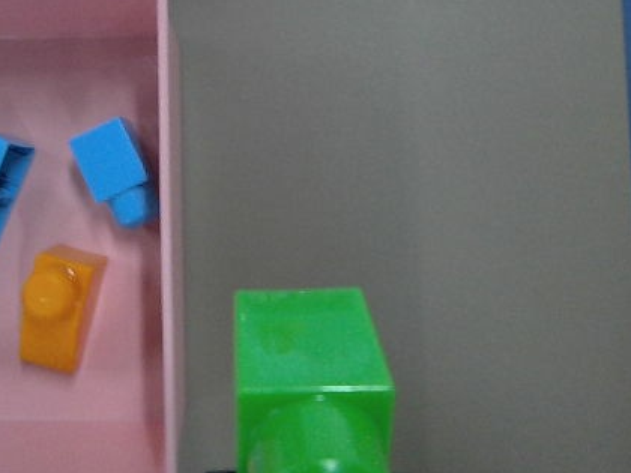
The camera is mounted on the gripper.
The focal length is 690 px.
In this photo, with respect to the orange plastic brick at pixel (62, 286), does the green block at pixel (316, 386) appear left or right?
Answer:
right
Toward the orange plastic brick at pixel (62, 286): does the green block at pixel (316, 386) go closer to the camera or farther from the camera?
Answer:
farther
